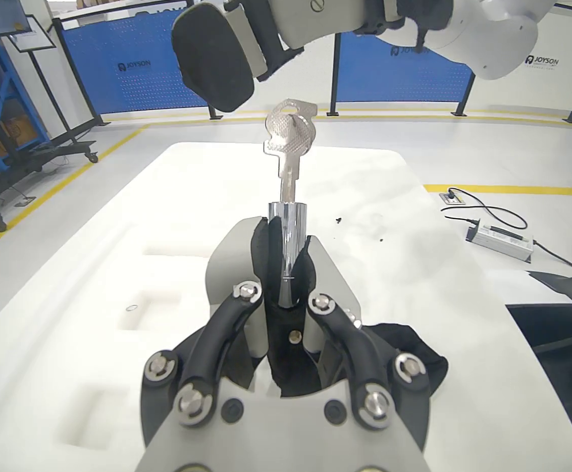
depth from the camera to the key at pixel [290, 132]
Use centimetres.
Close to 11.9 cm.
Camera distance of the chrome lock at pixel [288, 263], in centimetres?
It's 10.9 cm away.
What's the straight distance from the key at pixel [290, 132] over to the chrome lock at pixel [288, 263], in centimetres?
Straight line: 6.4 cm.
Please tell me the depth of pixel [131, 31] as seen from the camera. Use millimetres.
2363 mm.
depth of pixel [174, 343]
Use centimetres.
Maybe 20.6 cm.
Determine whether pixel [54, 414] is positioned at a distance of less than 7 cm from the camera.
No
